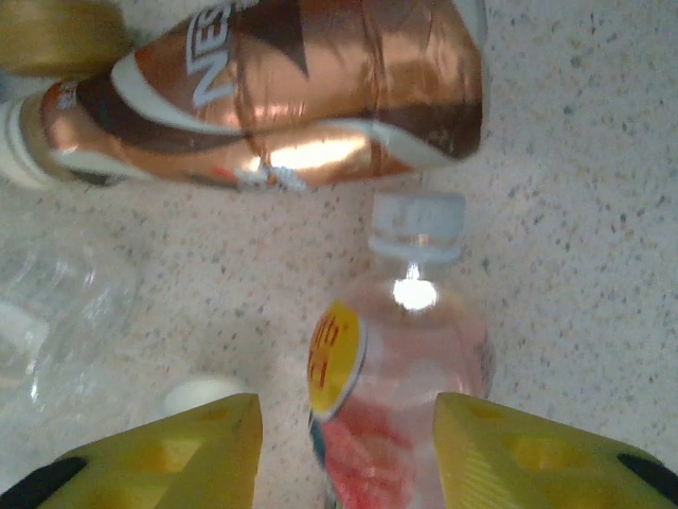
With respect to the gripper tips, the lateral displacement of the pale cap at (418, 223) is 22 millimetres to the right.
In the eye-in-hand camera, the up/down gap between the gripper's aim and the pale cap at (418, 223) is 27 millimetres up.
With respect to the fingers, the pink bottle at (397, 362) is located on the right.
